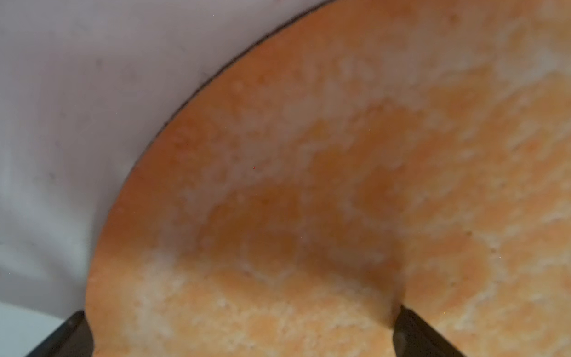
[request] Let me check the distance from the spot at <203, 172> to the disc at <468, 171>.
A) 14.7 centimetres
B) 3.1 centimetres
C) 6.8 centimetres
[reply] C) 6.8 centimetres
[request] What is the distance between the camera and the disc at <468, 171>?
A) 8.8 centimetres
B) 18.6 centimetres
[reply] A) 8.8 centimetres
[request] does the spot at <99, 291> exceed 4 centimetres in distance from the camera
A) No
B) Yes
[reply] B) Yes
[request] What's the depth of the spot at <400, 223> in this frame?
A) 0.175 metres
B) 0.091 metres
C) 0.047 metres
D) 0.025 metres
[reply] B) 0.091 metres
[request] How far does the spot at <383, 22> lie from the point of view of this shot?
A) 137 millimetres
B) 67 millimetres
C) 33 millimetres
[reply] B) 67 millimetres
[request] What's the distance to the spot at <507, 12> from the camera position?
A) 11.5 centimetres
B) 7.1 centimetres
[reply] B) 7.1 centimetres
